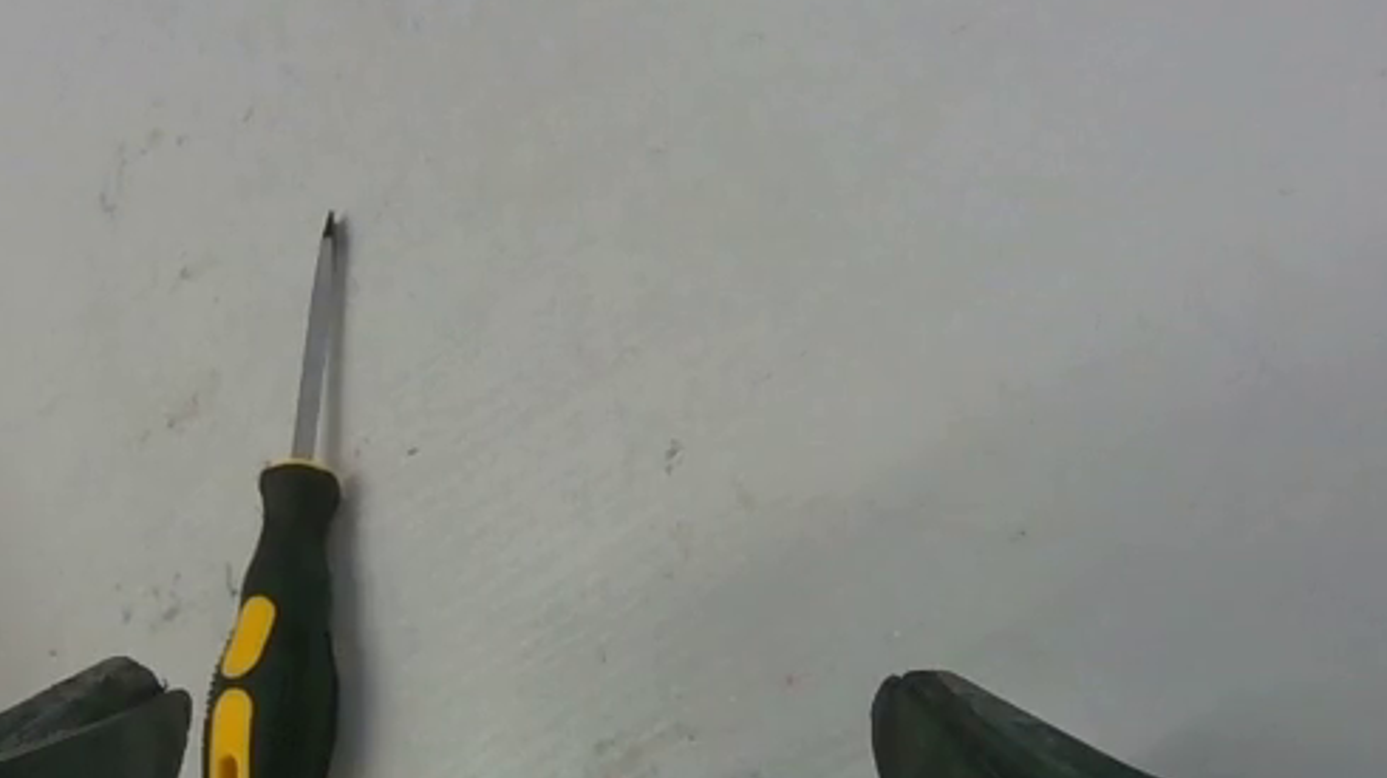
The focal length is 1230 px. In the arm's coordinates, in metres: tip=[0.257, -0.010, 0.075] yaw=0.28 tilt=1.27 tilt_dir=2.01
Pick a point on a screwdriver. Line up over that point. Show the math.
Screwdriver: at (267, 708)
Going straight down, the gripper lands at: (731, 776)
Offset right in the image: about -0.086 m
Offset up in the image: about 0.017 m
Image right, in the arm's axes = (cos(yaw), sin(yaw)) = (cos(0.28), sin(0.28)) = (0.961, 0.276)
Image up, in the arm's axes = (-sin(yaw), cos(yaw)) = (-0.276, 0.961)
Move = offset right * image right + offset up * image up = -0.086 * (0.961, 0.276) + 0.017 * (-0.276, 0.961) = (-0.087, -0.007) m
New position = tip + move = (0.257, -0.010) + (-0.087, -0.007) = (0.170, -0.017) m
Length of the move = sqrt((-0.087)^2 + (-0.007)^2) = 0.087 m
Lined up before moving (within 0.02 m)? 0.087 >= 0.02, so no
